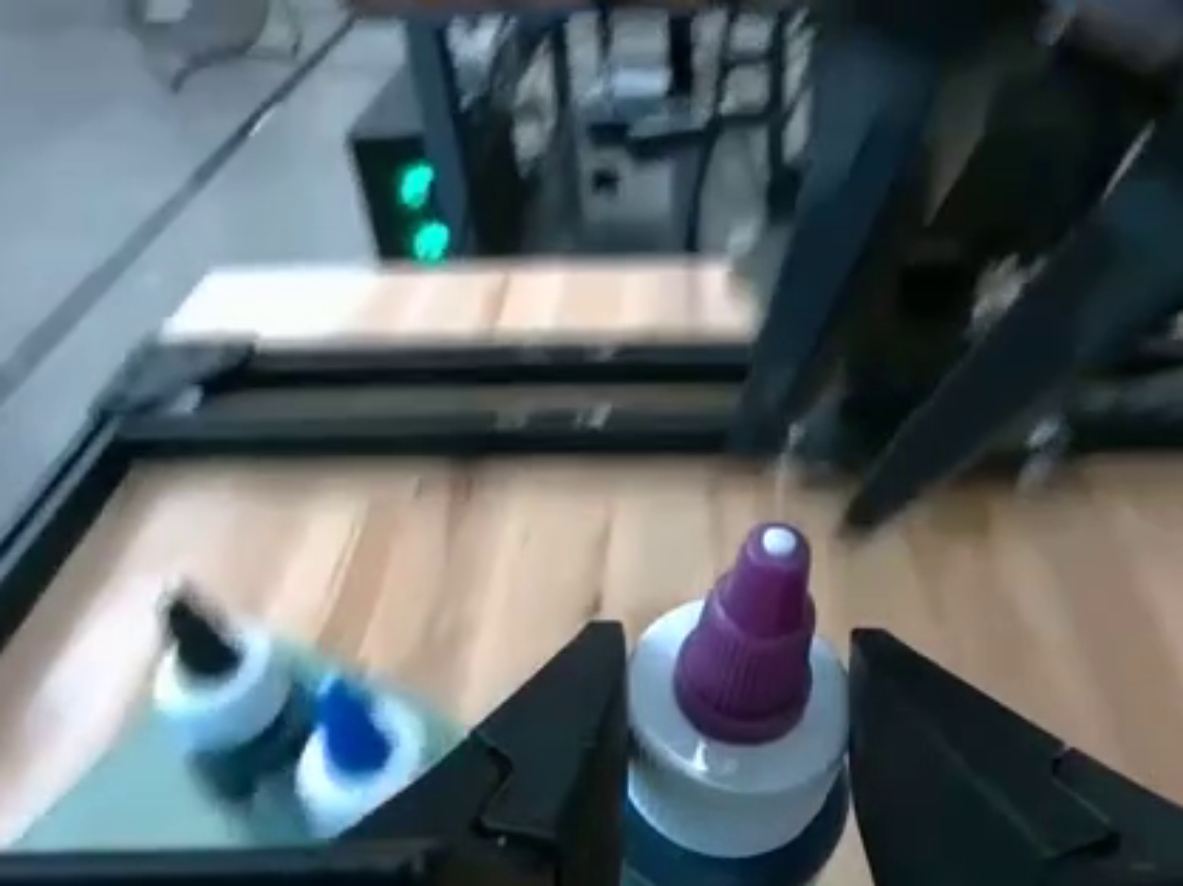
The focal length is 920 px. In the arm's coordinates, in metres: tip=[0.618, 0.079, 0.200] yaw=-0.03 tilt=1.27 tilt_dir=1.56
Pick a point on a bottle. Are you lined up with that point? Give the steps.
Bottle: pixel (740, 692)
Spot straight below the gripper: (759, 678)
Error right in the picture ≈ -0.003 m
Error up in the picture ≈ -0.012 m
Picture right, in the arm's axes = (cos(yaw), sin(yaw)) = (cos(-0.03), sin(-0.03)) = (1.000, -0.030)
Picture up, in the arm's axes = (-sin(yaw), cos(yaw)) = (0.030, 1.000)
Move = error right · picture right + error up · picture up = -0.003 · (1.000, -0.030) + (-0.012) · (0.030, 1.000) = (-0.003, -0.012) m
Target = tip + move = (0.618, 0.079) + (-0.003, -0.012) = (0.615, 0.067) m
Length of the move = √((-0.003)² + (-0.012)²) = 0.012 m
Lined up (within 0.02 m)? 0.012 < 0.02, so yes
